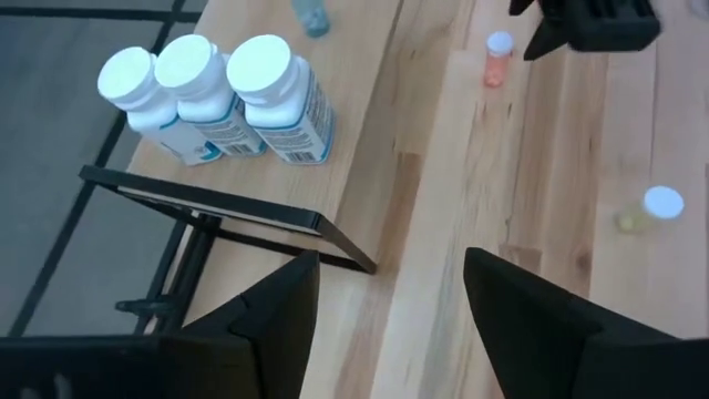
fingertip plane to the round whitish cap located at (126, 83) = 133 mm
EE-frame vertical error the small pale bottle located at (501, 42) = Up 86 mm
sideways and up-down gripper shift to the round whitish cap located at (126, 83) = Left 152 mm / up 50 mm
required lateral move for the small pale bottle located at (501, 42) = Right
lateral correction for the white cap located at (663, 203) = Right
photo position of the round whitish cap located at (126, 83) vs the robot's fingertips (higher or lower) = Higher
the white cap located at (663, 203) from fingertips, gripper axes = Right 231 mm / down 40 mm / forward 168 mm
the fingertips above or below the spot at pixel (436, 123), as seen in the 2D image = Below
